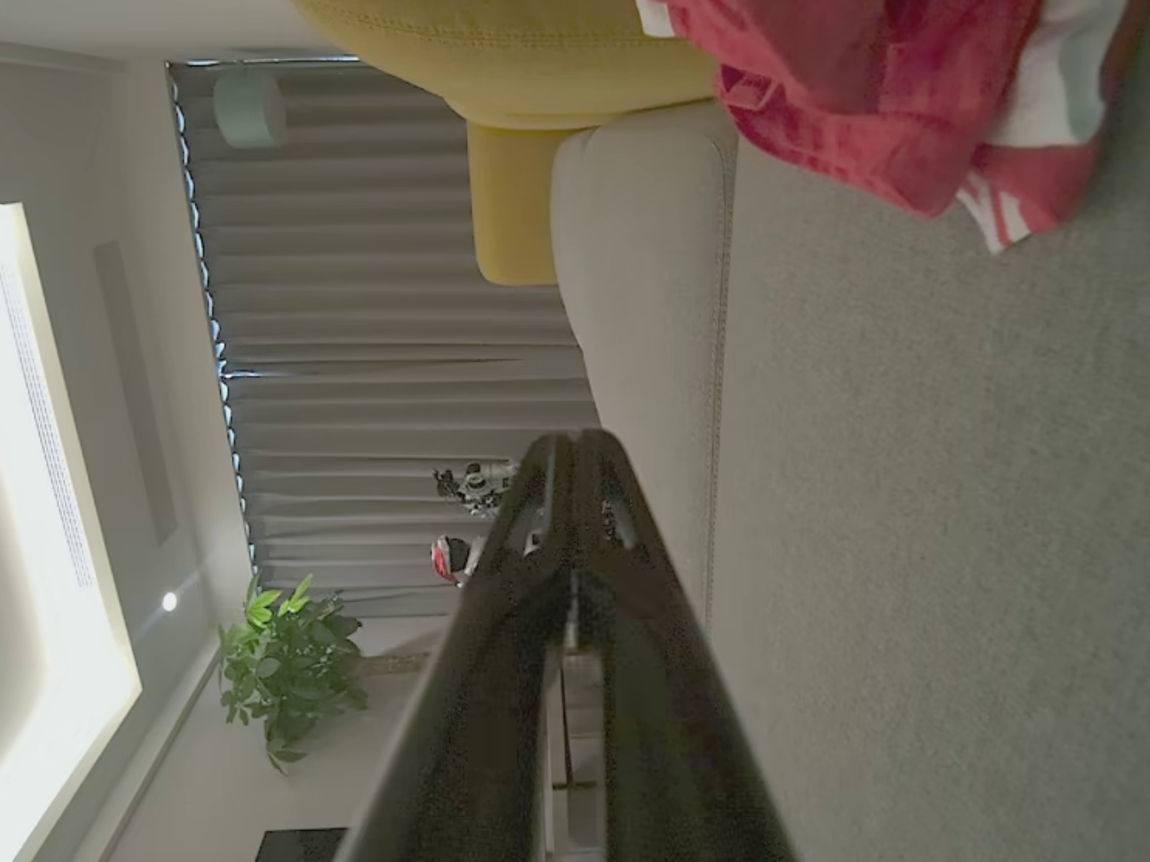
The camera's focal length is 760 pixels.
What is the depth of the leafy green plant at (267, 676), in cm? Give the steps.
Real size ≈ 67.4 cm
Endpoints: (226, 709), (343, 616)
Size in pixels = √((343 − 226)² + (709 − 616)²) = 149 px
Distance = focal length × real size / size in pixels = 760 × 67.4 / 149 = 343.8 cm
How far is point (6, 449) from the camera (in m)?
2.635
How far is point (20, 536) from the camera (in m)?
2.700
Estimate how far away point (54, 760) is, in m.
2.805
